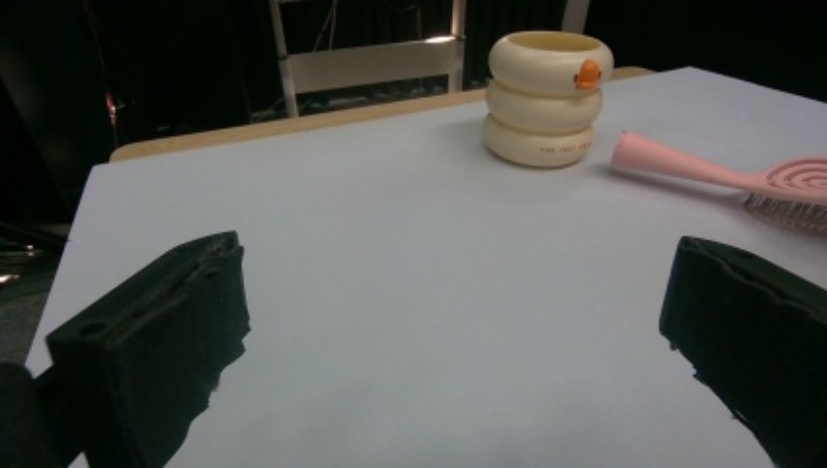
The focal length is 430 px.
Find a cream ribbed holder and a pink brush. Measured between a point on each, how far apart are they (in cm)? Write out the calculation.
Cream ribbed holder: pixel (549, 65), depth ≈ 32.9 cm
Pink brush: pixel (788, 188), depth ≈ 30.2 cm
Gap in the image plane ≈ 19.2 cm
Depth gap = 32.9 − 30.2 = 2.7 cm
Straight-line distance = √(gap in the image plane² + depth gap²) = √(19.2² + 2.7²) = 19.4 cm
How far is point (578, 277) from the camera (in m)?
0.27
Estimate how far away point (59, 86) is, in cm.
106.0
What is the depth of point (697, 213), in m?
0.32
